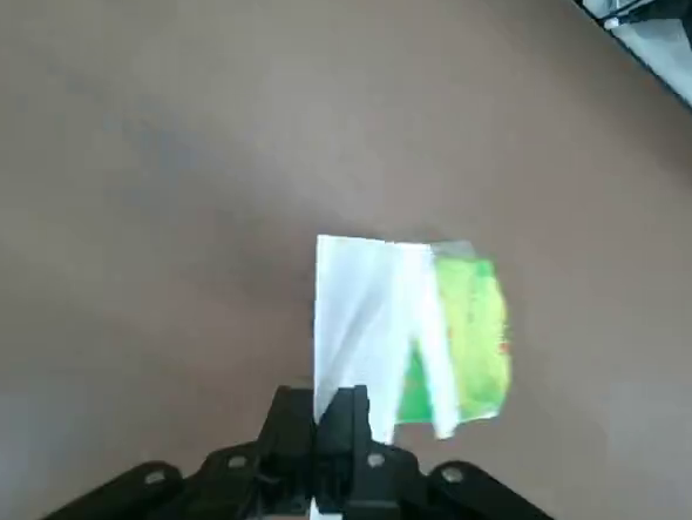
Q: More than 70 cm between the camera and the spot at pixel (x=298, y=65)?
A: No
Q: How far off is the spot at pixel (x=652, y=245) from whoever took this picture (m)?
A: It's about 0.402 m away.
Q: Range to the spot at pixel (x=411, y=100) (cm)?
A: The spot at pixel (x=411, y=100) sits about 37.6 cm away.
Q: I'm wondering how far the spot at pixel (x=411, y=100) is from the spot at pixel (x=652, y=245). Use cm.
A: Estimated: 25.3 cm.
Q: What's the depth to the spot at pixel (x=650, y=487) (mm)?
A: It's roughly 431 mm from the lens.
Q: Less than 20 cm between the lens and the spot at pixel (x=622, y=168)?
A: No
